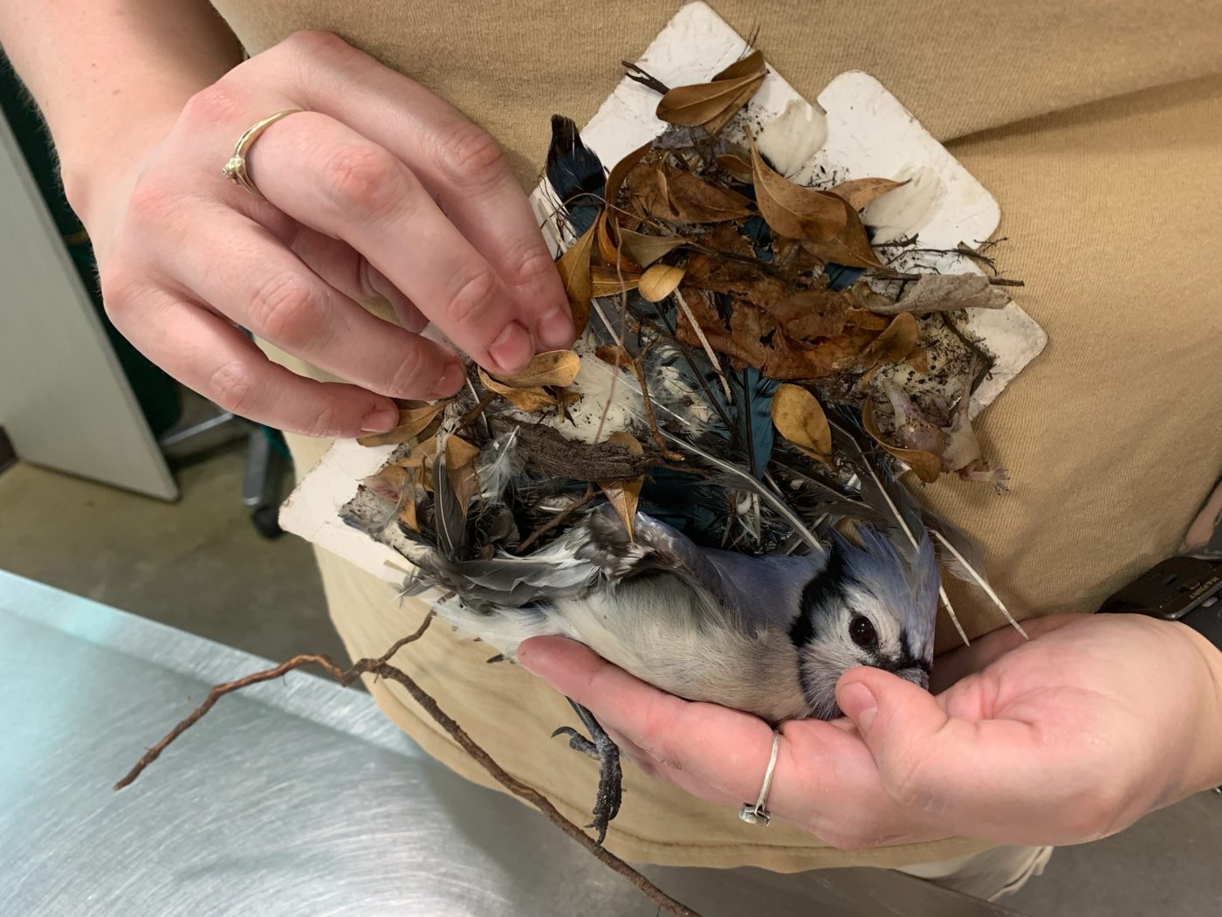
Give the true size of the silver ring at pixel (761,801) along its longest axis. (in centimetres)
About 2.1 cm.

